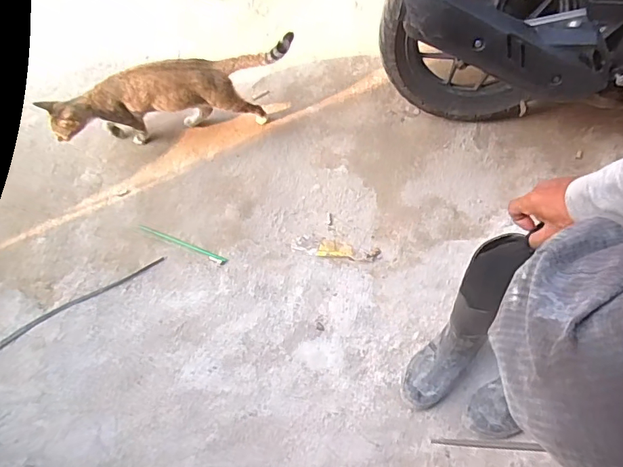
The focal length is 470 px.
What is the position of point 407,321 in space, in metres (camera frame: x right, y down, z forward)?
(0.225, 0.207, 1.098)

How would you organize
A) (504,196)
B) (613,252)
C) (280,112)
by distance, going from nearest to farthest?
1. (613,252)
2. (504,196)
3. (280,112)

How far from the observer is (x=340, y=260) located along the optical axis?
118.9 centimetres

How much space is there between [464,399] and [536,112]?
0.823 metres

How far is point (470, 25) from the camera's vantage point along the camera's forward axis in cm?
90.1

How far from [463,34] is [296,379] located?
2.595 ft

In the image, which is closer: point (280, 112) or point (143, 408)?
point (143, 408)

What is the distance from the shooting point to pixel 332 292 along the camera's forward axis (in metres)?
1.149

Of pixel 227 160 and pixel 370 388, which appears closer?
pixel 370 388

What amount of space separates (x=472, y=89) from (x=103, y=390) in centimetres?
119.7

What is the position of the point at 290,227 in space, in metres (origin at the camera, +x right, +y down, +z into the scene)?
(-0.056, -0.015, 1.240)

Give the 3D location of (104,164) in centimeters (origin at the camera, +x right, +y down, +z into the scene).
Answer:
(-59.7, -20.0, 135.3)

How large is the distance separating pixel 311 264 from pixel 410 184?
0.356m

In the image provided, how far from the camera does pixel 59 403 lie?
1.045 m

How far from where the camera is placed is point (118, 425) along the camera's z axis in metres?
1.012

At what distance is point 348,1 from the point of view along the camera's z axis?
1.538 m

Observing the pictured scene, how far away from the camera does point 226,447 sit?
969mm

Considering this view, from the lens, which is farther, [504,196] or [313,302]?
[504,196]

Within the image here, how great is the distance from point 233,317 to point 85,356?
356 millimetres

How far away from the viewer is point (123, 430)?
1007 mm

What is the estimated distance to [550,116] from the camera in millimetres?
1320

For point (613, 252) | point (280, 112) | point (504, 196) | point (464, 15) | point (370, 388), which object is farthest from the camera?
point (280, 112)

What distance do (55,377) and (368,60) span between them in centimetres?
120.4
